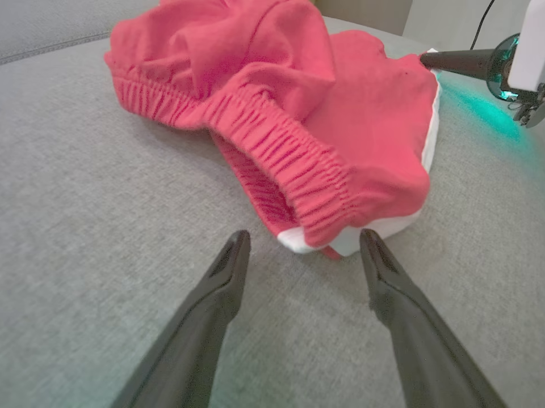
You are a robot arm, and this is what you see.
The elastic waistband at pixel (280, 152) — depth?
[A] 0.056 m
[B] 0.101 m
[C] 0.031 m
[B]

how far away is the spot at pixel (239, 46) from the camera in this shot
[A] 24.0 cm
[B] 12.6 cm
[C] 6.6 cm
[B]

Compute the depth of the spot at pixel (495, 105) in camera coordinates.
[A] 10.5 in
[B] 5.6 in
[A]

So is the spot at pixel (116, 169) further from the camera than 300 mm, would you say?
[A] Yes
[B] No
[B]

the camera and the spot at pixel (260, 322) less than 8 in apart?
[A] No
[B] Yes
[B]

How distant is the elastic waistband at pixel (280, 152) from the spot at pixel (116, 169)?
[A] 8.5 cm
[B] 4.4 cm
[A]

